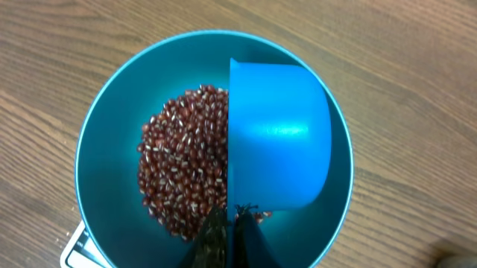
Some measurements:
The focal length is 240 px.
Can you estimate how far the small blue scoop at x=279, y=112 is from the blue bowl at x=182, y=62? Tell me briefly. Answer: 0.100 m
check: width of the small blue scoop < 0.07 m? (Y/N) Answer: Y
At what distance from the camera does the small blue scoop appear? Tell me briefly. Answer: About 0.101 m from the camera.
wondering how long the small blue scoop is
Tell me briefly. Answer: around 0.068 m
